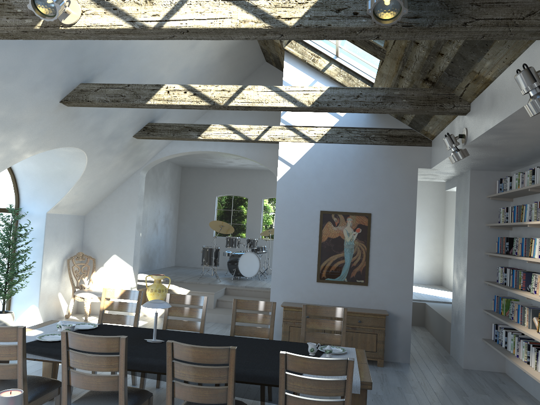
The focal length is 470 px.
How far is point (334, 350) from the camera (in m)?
4.067
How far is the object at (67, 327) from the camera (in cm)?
412.8
